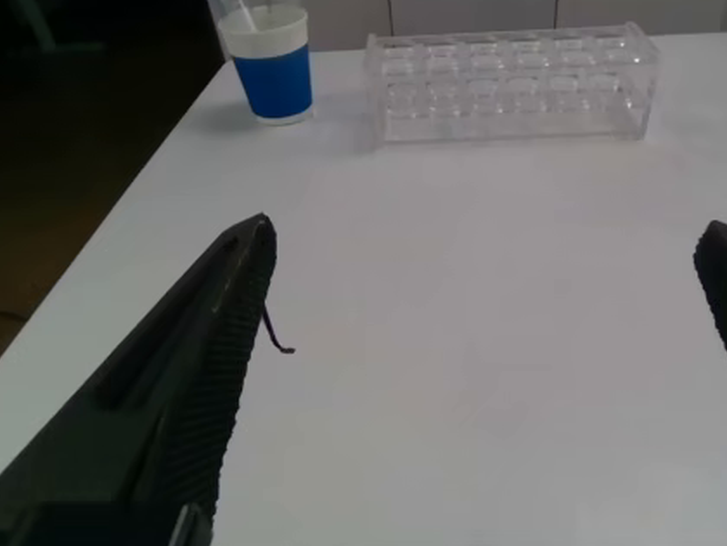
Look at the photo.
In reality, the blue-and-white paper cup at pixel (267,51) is 64 mm wide.
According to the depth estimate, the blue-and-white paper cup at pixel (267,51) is 483 mm from the camera.
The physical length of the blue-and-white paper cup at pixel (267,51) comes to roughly 103 mm.
